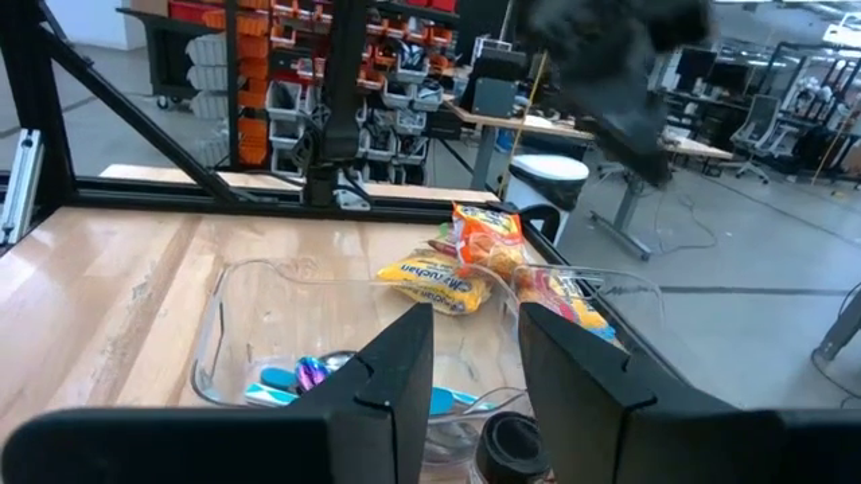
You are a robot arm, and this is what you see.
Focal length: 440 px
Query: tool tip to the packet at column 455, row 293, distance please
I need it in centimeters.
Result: 41
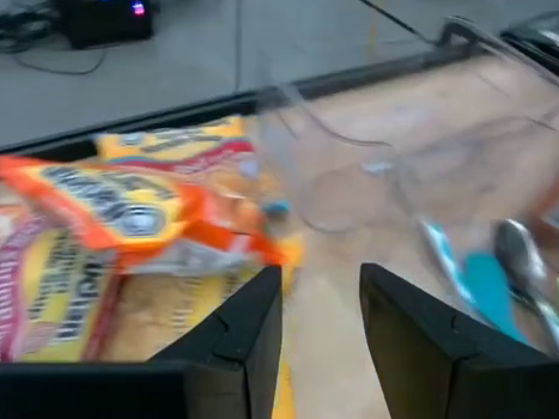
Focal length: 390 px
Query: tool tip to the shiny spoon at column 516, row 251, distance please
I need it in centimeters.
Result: 28
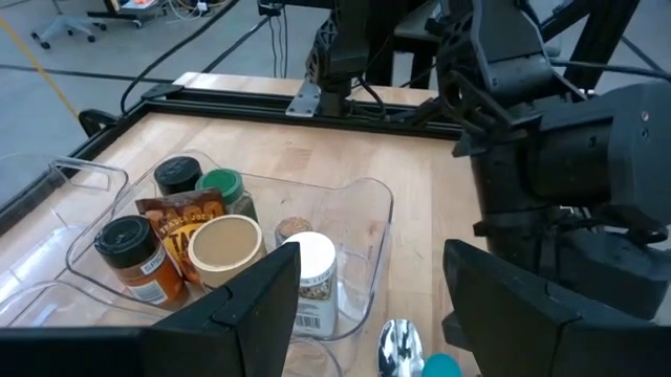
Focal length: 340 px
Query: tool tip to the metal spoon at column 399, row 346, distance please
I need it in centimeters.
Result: 23
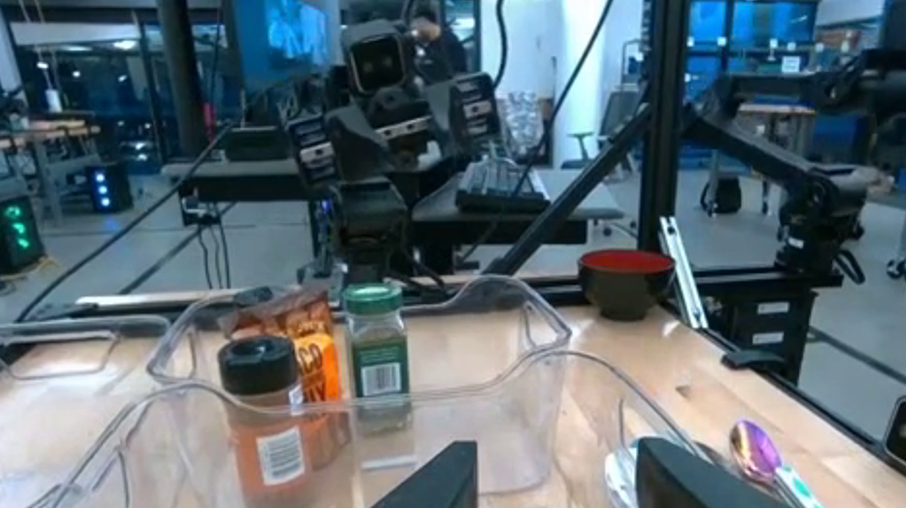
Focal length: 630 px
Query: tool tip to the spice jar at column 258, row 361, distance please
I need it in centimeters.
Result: 29
